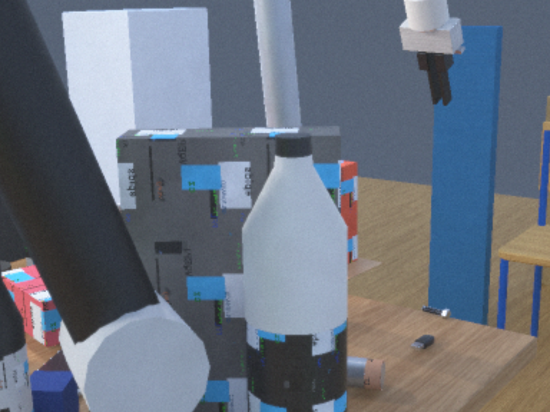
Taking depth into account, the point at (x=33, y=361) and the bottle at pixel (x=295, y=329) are 46 centimeters apart.
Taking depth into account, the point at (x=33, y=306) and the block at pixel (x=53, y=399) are 24 centimeters apart.
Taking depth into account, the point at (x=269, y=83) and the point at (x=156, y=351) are 45 centimeters apart.
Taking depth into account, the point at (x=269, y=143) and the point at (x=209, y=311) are 17 centimeters apart.
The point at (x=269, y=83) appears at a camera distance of 99 centimeters.
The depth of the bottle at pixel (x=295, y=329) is 66 centimeters.
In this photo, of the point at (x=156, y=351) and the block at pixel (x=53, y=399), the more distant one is the block at pixel (x=53, y=399).
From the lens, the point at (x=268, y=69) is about 98 centimeters away.
